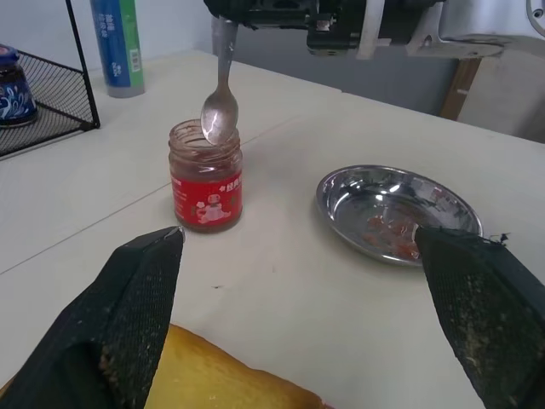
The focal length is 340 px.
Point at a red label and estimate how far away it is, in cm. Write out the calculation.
Location: (203, 204)
Edges: (174, 202), (241, 198)
Size in pixels = √((241 − 174)² + (202 − 198)²) = 67 px
Real size ≈ 5.2 cm
Depth = focal length × real size ÷ size in pixels = 340 × 5.2 ÷ 67 = 26.4 cm
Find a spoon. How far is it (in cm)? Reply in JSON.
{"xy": [220, 108], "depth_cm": 25.2}
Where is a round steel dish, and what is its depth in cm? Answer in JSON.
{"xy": [375, 206], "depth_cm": 32.1}
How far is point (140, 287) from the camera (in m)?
0.07
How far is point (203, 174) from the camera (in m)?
0.24
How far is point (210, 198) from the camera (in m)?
0.26
